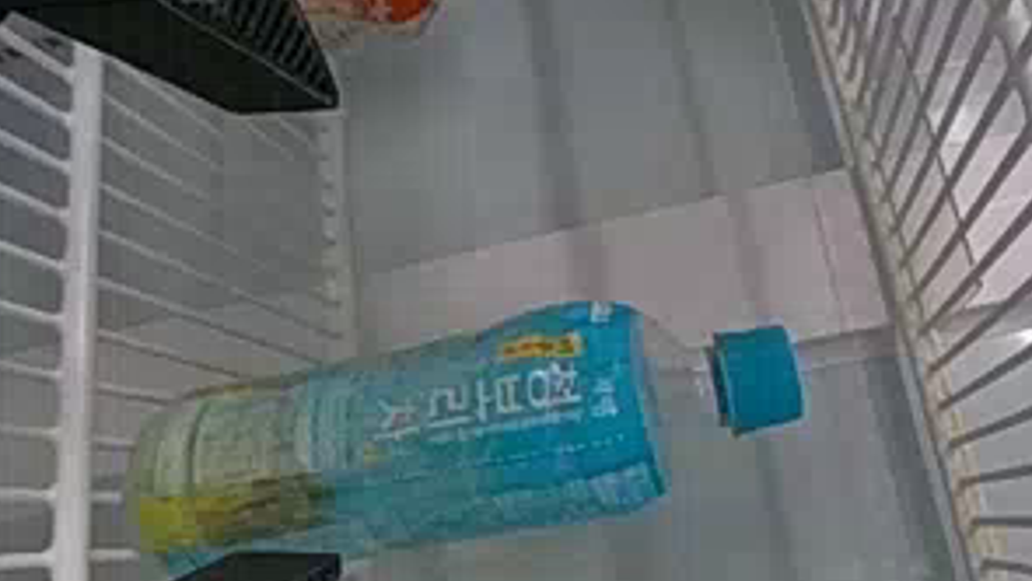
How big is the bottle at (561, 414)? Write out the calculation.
Real size ≈ 20.3 cm
Endpoints: (132, 483), (795, 378)
Size in pixels = √((795 − 132)² + (483 − 378)²) = 671 px
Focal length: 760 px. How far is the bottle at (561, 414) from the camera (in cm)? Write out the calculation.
Depth = focal length × real size / size in pixels = 760 × 20.3 / 671 = 23.0 cm
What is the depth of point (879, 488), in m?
0.357
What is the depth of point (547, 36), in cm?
43.8
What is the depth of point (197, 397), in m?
0.248
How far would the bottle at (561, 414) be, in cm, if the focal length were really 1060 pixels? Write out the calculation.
Depth = focal length × real size / size in pixels = 1060 × 20.3 / 671 = 32.1 cm
